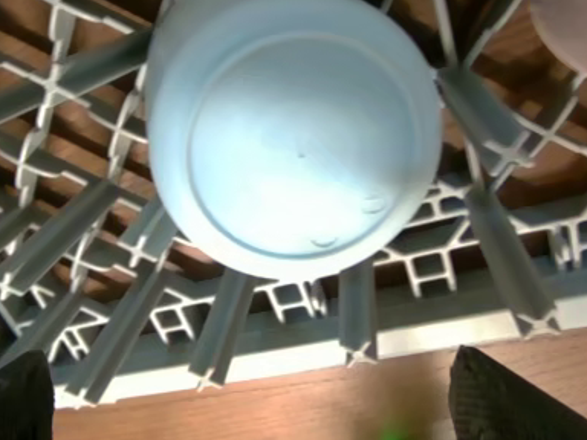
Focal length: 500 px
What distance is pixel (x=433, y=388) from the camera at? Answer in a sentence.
The depth is 284 millimeters.
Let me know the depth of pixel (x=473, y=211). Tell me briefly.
Estimated at 201 millimeters.
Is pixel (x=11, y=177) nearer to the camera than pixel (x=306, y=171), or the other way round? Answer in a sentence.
That's pixel (x=306, y=171).
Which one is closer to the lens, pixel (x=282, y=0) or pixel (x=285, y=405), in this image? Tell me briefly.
pixel (x=282, y=0)
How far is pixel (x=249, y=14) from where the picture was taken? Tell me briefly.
Approximately 86 millimeters.
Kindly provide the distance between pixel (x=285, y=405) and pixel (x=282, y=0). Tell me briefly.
Approximately 264 millimeters.
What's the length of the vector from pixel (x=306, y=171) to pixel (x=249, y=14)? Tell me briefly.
30 millimeters
